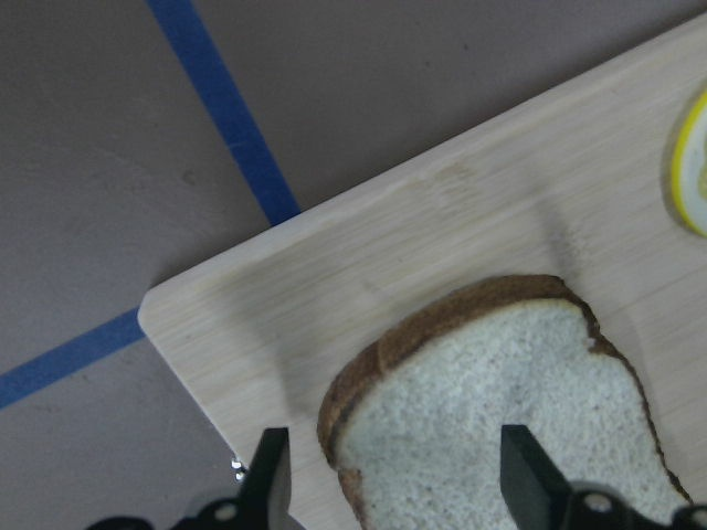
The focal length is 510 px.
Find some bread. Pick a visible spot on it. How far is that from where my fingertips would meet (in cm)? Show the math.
Where the fingertips would meet: at (393, 449), depth ≈ 16.0 cm
Bread: at (509, 350), depth ≈ 15.2 cm
Forward = object depth − fingertip depth = 15.2 − 16.0 = -0.8 cm
Right of the fingertips ≈ 3.4 cm
Down from the fingertips ≈ -3.2 cm
Straight-line distance = √(forward² + right² + down²) = √((-0.8)² + 3.4² + (-3.2)²) = 4.7 cm
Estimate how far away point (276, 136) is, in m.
0.144
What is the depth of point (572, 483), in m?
0.179
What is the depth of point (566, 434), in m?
0.169
